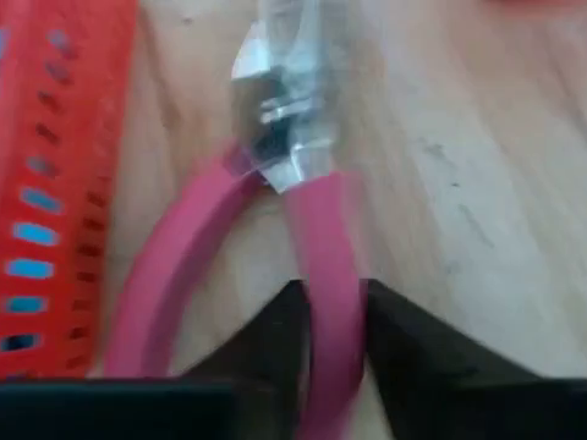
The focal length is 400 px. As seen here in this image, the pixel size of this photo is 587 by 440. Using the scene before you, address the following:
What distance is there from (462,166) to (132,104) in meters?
0.099

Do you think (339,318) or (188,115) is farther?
(188,115)

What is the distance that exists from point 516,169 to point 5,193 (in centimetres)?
11.7

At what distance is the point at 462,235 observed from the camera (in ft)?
0.349

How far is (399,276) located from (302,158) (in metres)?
0.041

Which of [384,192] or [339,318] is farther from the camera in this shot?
[384,192]

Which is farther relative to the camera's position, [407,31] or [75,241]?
[407,31]

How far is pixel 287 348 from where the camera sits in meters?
0.068

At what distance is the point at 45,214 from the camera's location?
7.4cm

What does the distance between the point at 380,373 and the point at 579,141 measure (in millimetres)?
85

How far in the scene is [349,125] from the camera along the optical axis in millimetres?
115

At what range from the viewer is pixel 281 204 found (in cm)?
10.9

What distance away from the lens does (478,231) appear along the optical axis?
10.6 cm

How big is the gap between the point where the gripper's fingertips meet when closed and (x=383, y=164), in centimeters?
3.9

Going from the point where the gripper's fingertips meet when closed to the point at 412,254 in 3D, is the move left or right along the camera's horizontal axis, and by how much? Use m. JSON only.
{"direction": "right", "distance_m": 0.022}

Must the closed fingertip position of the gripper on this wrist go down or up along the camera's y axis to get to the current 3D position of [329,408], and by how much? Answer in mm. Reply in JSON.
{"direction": "down", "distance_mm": 21}

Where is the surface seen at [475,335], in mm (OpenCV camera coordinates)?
(47, 30, 101)

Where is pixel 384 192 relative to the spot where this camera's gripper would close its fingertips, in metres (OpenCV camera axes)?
(0.015, -0.028, 0.001)

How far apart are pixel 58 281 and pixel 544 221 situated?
0.391ft

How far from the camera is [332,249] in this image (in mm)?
92

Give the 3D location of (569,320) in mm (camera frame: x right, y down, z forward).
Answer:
(71, 26, 100)

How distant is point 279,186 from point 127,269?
4.9 cm

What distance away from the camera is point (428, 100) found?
4.51 inches

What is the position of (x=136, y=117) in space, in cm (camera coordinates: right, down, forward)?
(-4.7, -3.1, 12.0)

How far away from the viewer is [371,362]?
0.095 m
